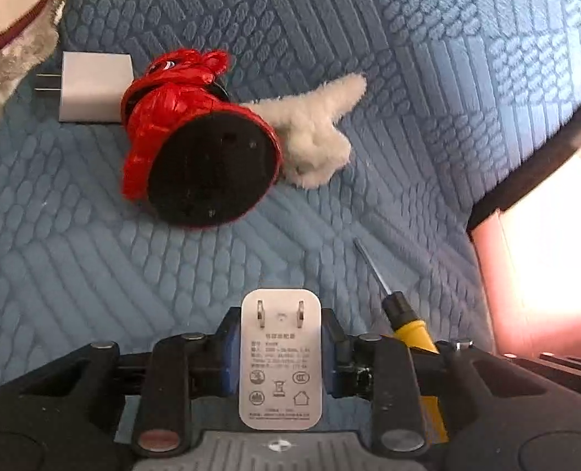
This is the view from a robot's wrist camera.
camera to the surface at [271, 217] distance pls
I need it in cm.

~24.9 centimetres.

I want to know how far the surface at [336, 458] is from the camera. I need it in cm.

~5.8 centimetres.

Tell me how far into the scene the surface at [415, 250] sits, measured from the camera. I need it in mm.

~289 millimetres.

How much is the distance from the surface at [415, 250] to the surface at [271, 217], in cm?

~11.1 centimetres.

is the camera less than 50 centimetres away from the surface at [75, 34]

Yes.

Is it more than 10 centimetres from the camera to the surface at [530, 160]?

Yes.

